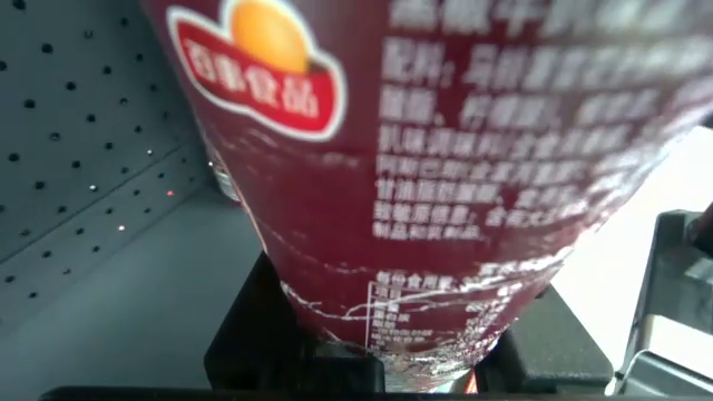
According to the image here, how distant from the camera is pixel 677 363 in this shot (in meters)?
0.391

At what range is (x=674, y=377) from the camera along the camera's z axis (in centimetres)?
38.6

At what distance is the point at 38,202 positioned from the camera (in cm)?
25.0

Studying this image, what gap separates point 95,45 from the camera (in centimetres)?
23.5

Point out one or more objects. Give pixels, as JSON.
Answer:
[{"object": "pegboard", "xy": [67, 145]}]

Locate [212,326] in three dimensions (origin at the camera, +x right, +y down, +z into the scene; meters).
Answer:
(-0.109, 0.091, 0.275)

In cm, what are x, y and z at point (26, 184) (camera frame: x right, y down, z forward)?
(-21.7, -1.4, 23.8)

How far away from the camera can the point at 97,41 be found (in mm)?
235

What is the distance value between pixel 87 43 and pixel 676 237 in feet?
2.197

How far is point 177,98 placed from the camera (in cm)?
30.5

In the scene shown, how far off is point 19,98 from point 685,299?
2.189ft

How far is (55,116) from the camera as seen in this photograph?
0.235 m

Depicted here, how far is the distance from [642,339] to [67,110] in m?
0.585

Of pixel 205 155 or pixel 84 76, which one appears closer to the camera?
pixel 84 76

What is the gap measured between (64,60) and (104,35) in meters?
0.030

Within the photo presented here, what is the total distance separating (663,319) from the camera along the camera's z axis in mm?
430
